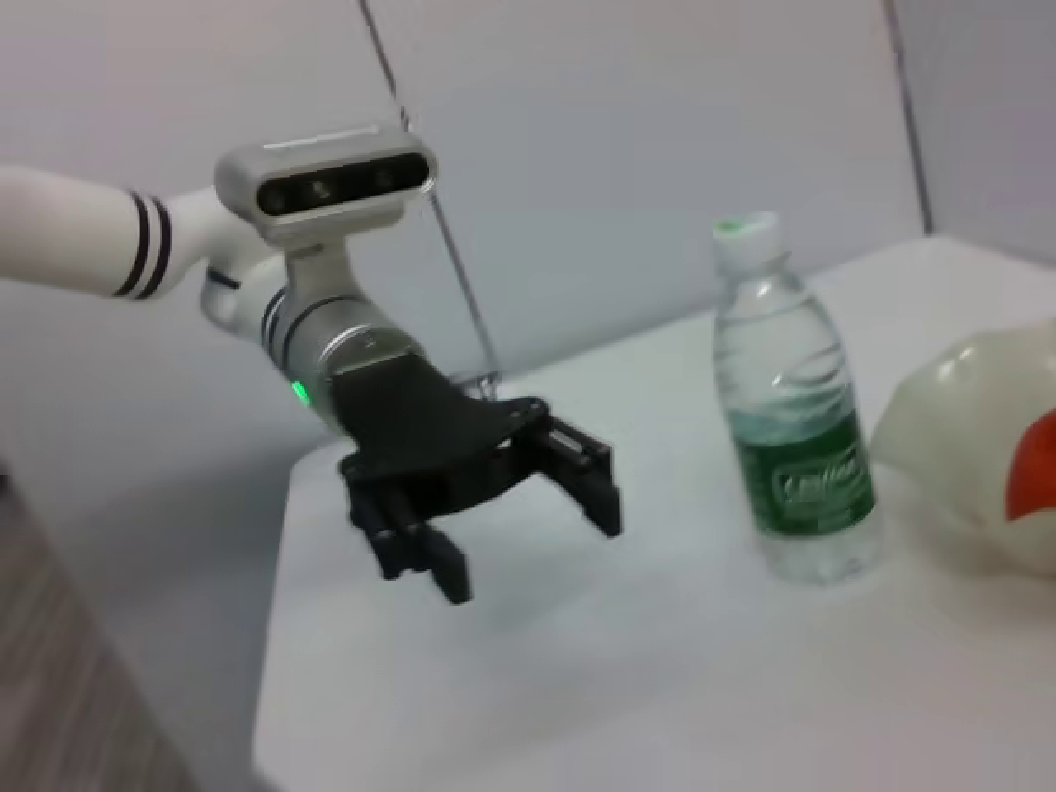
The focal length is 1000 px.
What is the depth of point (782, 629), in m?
0.459
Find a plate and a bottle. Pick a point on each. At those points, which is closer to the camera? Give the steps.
Plate: at (956, 464), depth ≈ 49.9 cm
Bottle: at (799, 421), depth ≈ 44.6 cm
Depths: 44.6 < 49.9
Answer: bottle
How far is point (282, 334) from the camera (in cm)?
47.4
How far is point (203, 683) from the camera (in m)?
0.952
